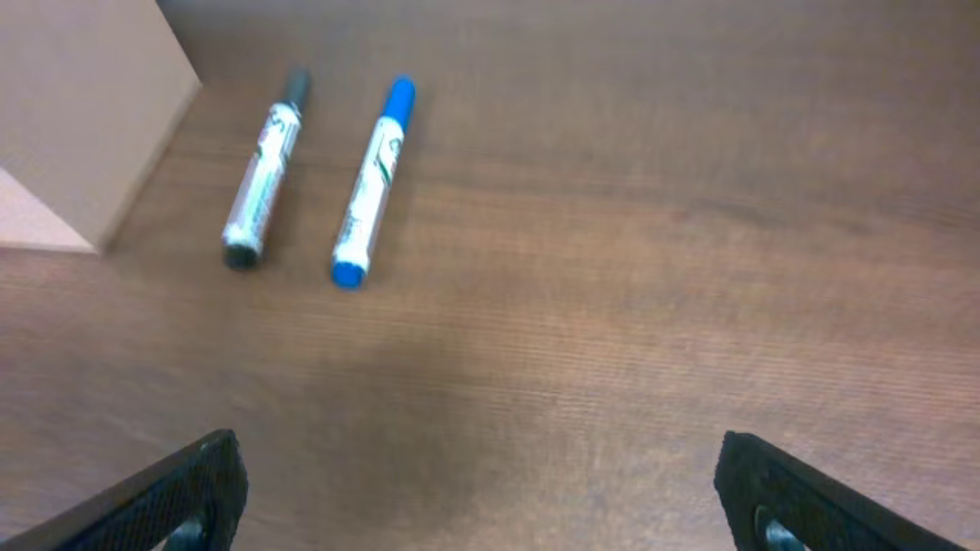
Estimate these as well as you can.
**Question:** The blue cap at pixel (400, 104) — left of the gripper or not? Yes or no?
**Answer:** yes

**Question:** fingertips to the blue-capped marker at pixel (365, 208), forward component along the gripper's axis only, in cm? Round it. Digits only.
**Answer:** 16

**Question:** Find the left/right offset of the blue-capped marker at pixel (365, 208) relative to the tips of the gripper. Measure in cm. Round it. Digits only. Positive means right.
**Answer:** -6

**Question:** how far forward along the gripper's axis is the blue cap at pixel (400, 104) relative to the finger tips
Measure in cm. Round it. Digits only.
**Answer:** 23

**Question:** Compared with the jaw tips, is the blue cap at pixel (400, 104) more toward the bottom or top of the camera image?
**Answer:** top

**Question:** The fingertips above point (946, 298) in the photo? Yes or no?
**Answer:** no

